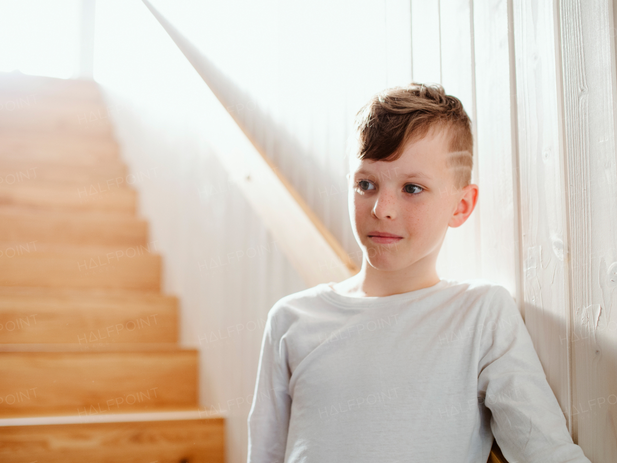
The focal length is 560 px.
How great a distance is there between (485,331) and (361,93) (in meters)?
0.65

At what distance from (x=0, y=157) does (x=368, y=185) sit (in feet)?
7.41

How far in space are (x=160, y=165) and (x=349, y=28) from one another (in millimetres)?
1203

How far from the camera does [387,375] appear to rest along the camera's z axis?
77cm

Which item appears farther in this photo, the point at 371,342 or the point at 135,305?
the point at 135,305

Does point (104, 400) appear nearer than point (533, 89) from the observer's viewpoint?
No

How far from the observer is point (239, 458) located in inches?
51.4

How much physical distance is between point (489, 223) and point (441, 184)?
11 centimetres

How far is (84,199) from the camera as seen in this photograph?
243 centimetres

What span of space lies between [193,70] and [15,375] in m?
1.05

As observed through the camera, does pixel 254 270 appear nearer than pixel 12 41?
Yes

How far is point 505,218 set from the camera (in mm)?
798

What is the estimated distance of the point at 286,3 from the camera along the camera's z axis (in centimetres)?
162

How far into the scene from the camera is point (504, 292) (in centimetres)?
76

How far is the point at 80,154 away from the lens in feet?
9.05

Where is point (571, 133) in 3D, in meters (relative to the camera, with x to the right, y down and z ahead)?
(0.32, -0.12, 0.68)

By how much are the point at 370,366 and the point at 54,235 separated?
5.72 ft

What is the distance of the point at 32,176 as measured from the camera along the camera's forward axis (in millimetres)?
2499

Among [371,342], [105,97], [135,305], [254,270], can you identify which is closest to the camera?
[371,342]

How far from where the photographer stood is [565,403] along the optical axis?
2.26ft

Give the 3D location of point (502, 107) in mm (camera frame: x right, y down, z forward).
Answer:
(281, -179, 805)

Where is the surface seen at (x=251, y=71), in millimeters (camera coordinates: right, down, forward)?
(-181, -507, 1777)

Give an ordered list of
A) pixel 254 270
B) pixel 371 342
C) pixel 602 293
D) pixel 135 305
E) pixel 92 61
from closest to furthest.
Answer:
pixel 602 293 < pixel 371 342 < pixel 254 270 < pixel 135 305 < pixel 92 61
